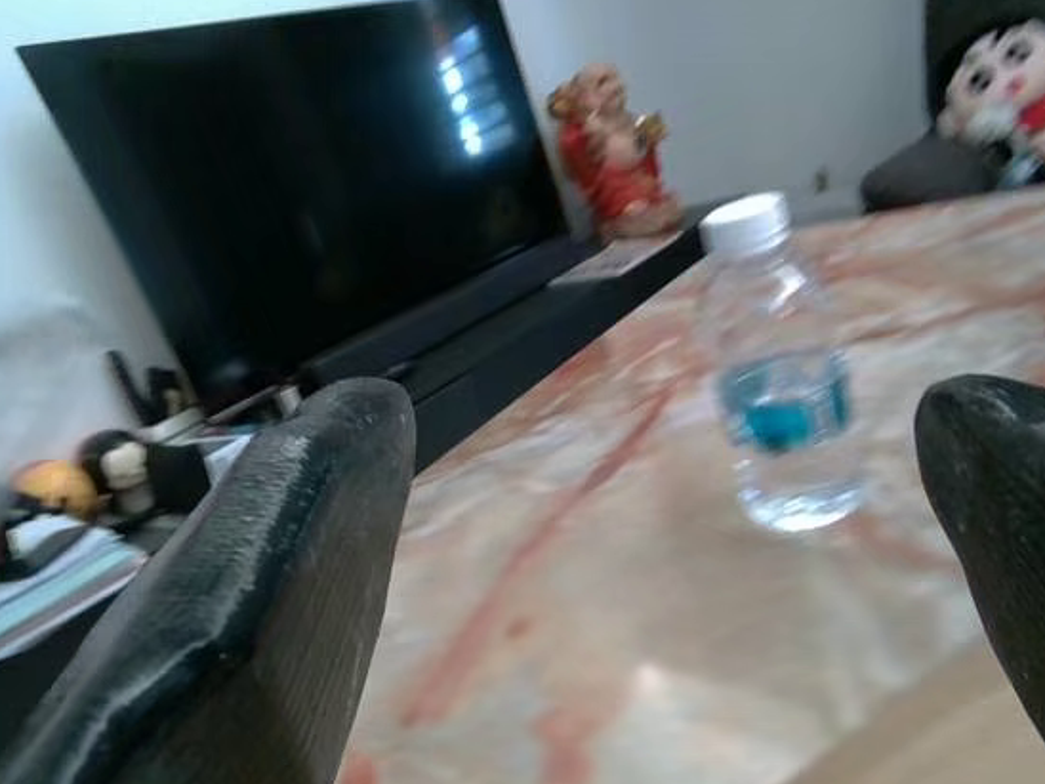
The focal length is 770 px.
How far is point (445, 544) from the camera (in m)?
0.413
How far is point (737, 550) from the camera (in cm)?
32.5
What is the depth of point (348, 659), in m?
0.078
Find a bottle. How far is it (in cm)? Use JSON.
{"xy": [769, 329], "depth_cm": 29.2}
